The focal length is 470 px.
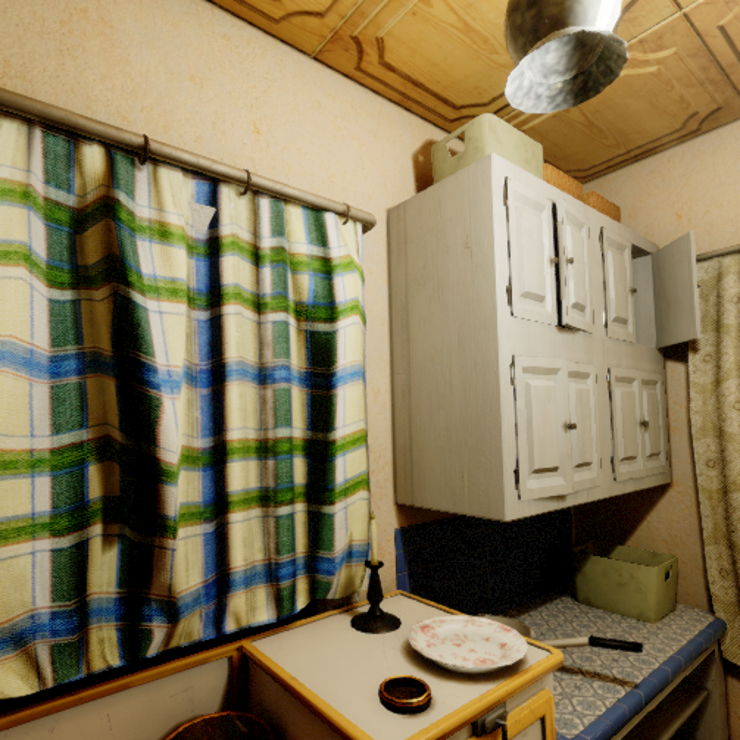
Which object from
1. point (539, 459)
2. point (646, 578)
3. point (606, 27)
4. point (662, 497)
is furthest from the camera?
point (662, 497)

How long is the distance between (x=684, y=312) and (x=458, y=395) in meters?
1.20

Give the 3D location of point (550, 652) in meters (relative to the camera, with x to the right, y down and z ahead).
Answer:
(0.46, 0.73, 1.19)

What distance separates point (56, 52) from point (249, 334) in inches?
32.4

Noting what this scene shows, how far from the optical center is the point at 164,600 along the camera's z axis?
1052mm

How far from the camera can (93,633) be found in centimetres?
103

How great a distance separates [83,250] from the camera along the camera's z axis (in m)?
1.12

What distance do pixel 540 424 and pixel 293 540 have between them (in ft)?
2.77

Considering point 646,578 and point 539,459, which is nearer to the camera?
point 539,459

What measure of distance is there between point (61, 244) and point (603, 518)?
8.53 feet

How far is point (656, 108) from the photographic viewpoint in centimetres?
209

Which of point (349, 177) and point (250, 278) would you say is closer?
point (250, 278)

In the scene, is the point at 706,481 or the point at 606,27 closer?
the point at 606,27

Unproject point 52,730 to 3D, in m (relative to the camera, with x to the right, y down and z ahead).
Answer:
(-0.70, 0.79, 0.94)

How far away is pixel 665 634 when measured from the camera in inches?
72.2

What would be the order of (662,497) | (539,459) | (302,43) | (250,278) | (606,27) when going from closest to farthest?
(606,27) < (250,278) < (539,459) < (302,43) < (662,497)

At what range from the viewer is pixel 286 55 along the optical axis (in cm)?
163

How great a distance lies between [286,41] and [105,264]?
3.47ft

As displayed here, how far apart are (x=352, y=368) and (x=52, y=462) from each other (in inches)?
33.3

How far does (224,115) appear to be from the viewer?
1.45 metres

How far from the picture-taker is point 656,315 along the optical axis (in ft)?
7.42

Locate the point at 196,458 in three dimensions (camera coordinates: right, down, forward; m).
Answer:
(-0.47, 0.24, 1.24)

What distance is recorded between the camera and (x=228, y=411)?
1.26 metres
